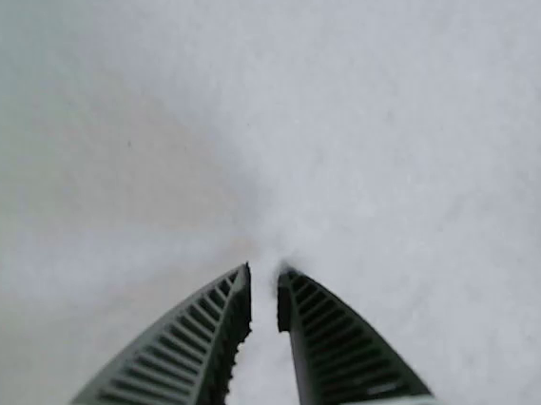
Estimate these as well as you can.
What distance is the surface at x=484, y=269 from the camera at, in inches?

roughly 6.0 in

Estimate the distance between the camera and the surface at x=139, y=199. Report lengths in inches.

roughly 5.8 in

Is the surface at x=124, y=401 less than 6 in away from where the picture was taken? Yes or no?

yes

Let me know the depth of the surface at x=401, y=234. Report lengths in inches.

roughly 5.9 in

Checking: how far is the surface at x=215, y=396 from my camera right now, in inches?

roughly 3.5 in

